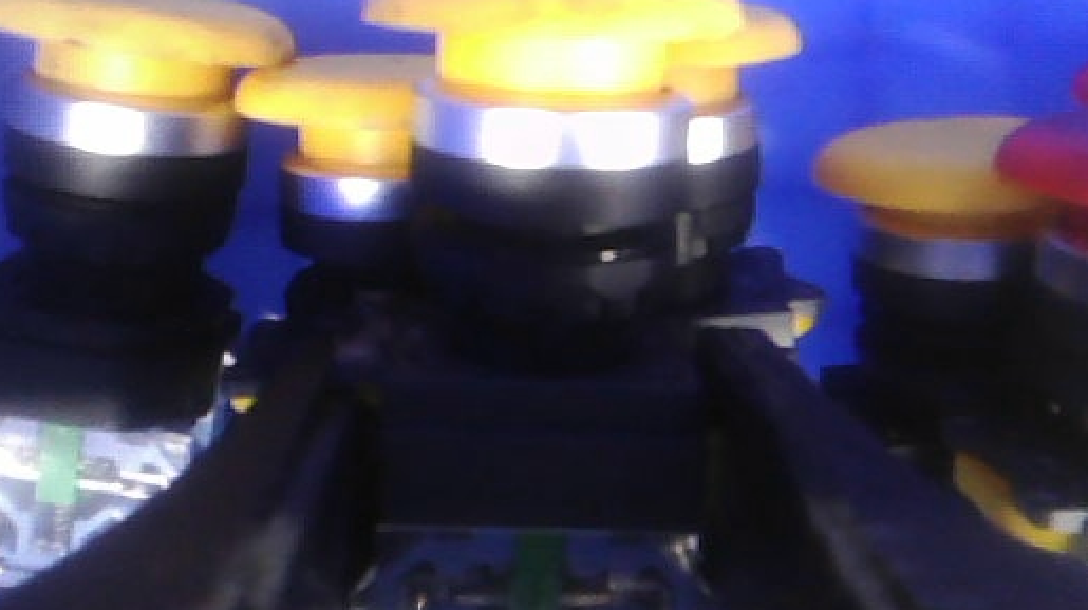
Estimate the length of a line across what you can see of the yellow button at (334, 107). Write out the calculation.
Physical span ≈ 1.5 cm
Endpoints: (334, 55), (334, 172)
Apparent span = 172 - 55 = 117 px
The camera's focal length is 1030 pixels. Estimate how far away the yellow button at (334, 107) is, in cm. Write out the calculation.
Depth = focal length * physical span / apparent span = 1030 * 1.5 / 117 = 13.2 cm
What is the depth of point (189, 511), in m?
0.081
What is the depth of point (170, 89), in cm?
12.5
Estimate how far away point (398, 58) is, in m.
0.134
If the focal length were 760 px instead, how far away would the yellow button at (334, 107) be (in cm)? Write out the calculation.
Depth = focal length * physical span / apparent span = 760 * 1.5 / 117 = 9.7 cm
